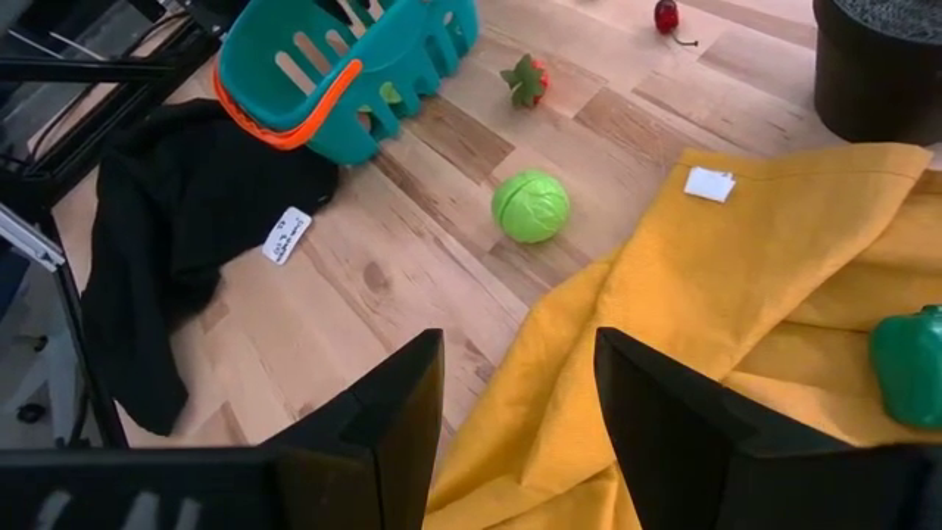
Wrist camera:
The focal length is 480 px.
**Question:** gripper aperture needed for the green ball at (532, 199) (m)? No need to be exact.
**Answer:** 0.05

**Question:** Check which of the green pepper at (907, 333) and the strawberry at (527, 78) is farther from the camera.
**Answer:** strawberry

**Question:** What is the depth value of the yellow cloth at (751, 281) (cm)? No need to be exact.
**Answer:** 26

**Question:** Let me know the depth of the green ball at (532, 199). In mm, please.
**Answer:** 312

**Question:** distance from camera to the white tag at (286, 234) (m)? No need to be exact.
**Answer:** 0.43

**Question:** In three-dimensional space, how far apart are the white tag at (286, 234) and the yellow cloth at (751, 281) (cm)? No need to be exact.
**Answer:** 37

